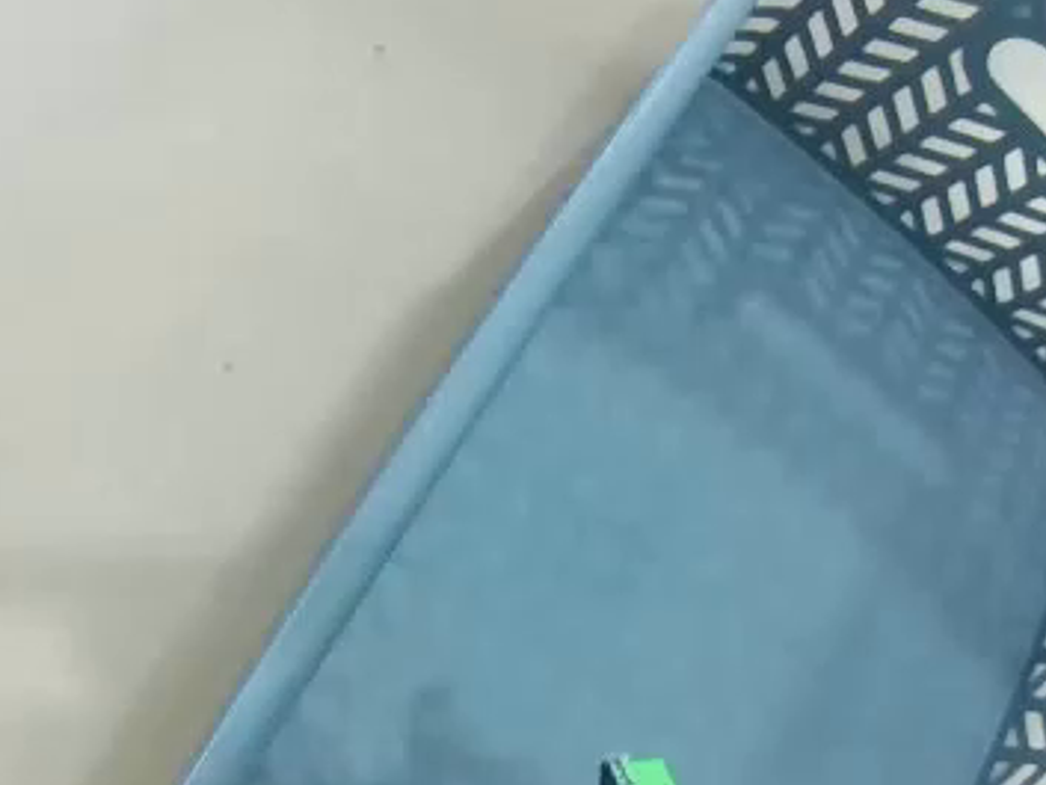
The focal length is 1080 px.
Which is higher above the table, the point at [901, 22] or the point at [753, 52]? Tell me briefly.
The point at [901, 22] is higher.
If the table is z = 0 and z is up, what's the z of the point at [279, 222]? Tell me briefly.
It's 0.0 inches up.
